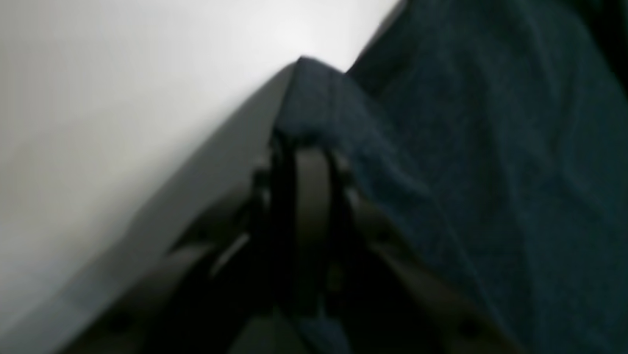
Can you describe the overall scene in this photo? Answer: A dark blue-green piece of cloth lies on a pale, plain surface, filling much of the right side of the view. Blurry dark shapes, probably the gripper's fingers, reach in from the bottom and overlap the cloth. The upper left is bright, with a soft shadow beside the cloth.
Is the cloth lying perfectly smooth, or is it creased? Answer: The cloth is creased, with visible folds.
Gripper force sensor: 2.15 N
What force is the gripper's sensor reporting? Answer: 2.15 N
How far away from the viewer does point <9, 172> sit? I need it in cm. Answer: 12.0
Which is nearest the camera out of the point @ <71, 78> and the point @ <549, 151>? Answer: point @ <71, 78>
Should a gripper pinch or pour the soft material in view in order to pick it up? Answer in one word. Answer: Pinch
